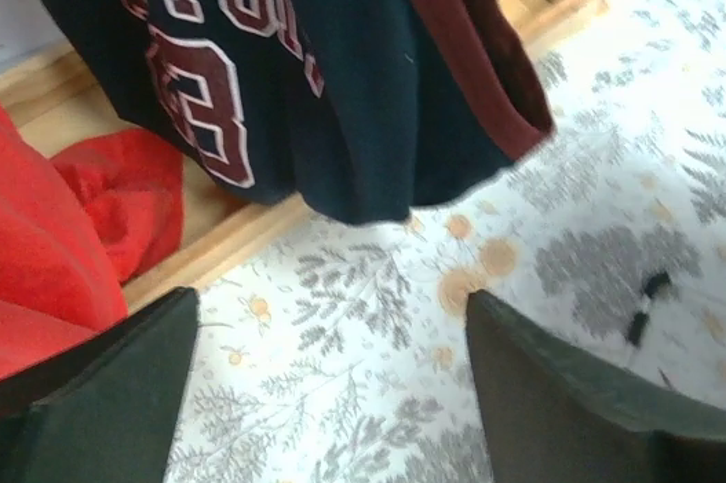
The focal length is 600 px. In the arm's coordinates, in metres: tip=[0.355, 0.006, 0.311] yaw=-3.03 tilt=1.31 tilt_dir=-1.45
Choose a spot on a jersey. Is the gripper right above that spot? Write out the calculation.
Jersey: at (305, 36)
Going straight down, the gripper lands at: (341, 427)
Error right in the image ≈ -0.013 m
Error up in the image ≈ 0.125 m
Image right, in the arm's axes = (cos(yaw), sin(yaw)) = (cos(-3.03), sin(-3.03)) = (-0.994, -0.111)
Image up, in the arm's axes = (-sin(yaw), cos(yaw)) = (0.111, -0.994)
Move = error right · image right + error up · image up = -0.013 · (-0.994, -0.111) + 0.125 · (0.111, -0.994) = (0.027, -0.123) m
Target = tip + move = (0.355, 0.006) + (0.027, -0.123) = (0.382, -0.117) m
Distance to move = √(0.027² + (-0.123)²) = 0.126 m
Lined up (within 0.02 m)? 0.126 ≥ 0.02, so no
